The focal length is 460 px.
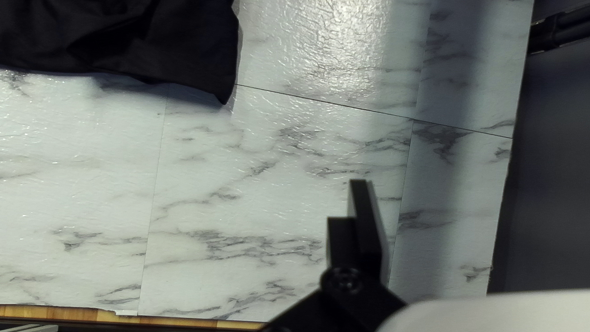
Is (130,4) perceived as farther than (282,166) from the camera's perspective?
No

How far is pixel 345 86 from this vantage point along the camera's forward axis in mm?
577

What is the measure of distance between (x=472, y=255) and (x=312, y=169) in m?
0.261

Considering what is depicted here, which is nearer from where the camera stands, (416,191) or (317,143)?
(317,143)

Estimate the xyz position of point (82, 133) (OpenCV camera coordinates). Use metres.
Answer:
(-0.227, -0.034, 0.502)

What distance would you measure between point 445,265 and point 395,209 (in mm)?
110

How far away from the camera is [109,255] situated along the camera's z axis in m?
0.511

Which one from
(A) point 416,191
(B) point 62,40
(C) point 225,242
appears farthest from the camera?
(A) point 416,191

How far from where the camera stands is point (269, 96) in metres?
0.553

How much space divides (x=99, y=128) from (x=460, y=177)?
1.489ft

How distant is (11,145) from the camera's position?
48.5cm

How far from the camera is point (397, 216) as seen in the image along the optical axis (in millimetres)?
600

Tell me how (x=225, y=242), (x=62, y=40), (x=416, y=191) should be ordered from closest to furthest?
(x=62, y=40) → (x=225, y=242) → (x=416, y=191)

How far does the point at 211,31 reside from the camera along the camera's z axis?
0.520 metres

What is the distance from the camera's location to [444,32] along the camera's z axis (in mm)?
610

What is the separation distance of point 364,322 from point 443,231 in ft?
1.840

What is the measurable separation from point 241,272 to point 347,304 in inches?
18.47

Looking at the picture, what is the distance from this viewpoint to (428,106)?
607 millimetres

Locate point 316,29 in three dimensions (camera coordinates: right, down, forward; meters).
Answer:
(0.027, -0.163, 0.565)

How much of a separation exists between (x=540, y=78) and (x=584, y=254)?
0.805ft

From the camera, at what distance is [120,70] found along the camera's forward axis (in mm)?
497

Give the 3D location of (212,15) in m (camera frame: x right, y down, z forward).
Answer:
(-0.090, -0.164, 0.517)

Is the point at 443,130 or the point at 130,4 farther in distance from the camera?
the point at 443,130
